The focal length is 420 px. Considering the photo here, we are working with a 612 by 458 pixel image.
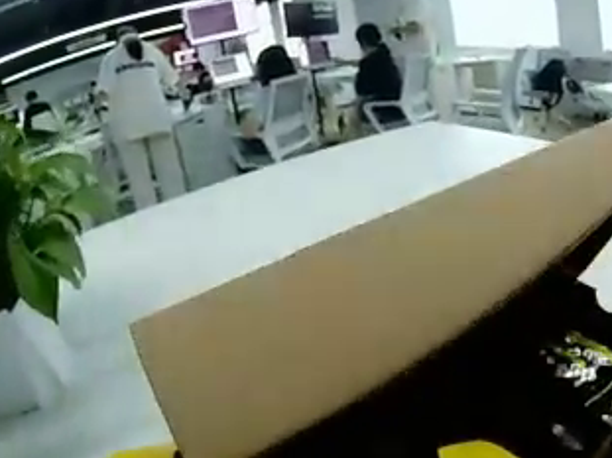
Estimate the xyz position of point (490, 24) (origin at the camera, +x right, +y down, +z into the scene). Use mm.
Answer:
(2425, -2728, 4627)

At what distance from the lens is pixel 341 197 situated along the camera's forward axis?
77.3 cm

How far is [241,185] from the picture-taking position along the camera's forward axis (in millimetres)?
952

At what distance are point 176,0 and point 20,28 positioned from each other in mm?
2525

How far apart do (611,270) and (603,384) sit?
0.284 meters

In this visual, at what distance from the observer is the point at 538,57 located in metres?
3.835

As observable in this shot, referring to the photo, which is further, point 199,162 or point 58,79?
point 58,79

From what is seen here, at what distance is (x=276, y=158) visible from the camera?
2.695 m

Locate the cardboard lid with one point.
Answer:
(400, 295)

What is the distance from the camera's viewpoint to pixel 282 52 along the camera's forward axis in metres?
2.543

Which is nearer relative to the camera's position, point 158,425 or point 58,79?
point 158,425

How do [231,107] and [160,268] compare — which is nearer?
[160,268]

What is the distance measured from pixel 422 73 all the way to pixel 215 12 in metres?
1.780

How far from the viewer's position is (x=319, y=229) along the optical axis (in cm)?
66.2

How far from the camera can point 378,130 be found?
314.7 cm

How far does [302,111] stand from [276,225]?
7.641 feet

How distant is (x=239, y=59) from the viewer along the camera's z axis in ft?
11.316

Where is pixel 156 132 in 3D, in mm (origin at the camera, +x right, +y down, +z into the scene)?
(-993, -657, 2615)
